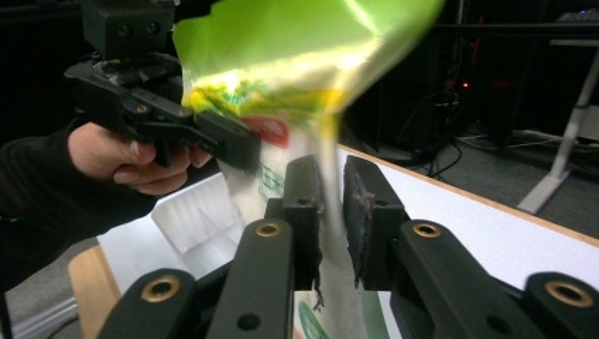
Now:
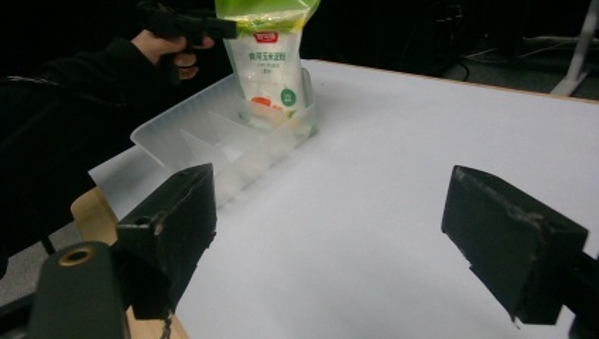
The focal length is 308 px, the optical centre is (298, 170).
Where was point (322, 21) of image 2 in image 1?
hidden
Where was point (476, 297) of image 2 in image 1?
out of view
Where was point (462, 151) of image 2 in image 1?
hidden
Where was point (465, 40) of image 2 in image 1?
[459, 123]
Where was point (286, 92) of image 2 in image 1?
hidden
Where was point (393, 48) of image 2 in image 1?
[393, 124]
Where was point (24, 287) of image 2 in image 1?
out of view
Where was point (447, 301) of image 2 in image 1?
out of view
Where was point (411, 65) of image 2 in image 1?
[409, 141]
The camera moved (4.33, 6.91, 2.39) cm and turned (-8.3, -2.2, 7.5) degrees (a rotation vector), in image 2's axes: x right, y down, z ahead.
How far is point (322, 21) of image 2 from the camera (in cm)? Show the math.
In image 1: hidden, so can't triangulate
Depth: about 154.6 cm
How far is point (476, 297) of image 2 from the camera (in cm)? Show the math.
In image 1: out of view, so can't triangulate
Depth: about 24.1 cm
